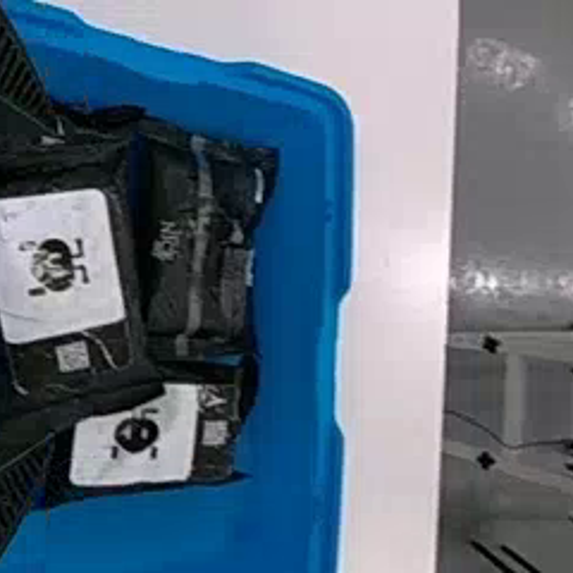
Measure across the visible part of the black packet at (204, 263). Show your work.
Real size ≈ 13.3 cm
Edge pixels: (200, 356), (210, 139)
Size in pixels = √((210 - 200)² + (356 - 139)²) = 217 px
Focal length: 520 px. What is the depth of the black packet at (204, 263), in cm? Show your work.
Distance from the camera = focal length · real size / size in pixels = 520 · 13.3 / 217 = 31.9 cm
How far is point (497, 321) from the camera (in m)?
1.792
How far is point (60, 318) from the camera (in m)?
0.250
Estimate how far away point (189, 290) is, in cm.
30.0
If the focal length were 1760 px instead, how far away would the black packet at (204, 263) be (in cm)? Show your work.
Distance from the camera = focal length · real size / size in pixels = 1760 · 13.3 / 217 = 107.9 cm
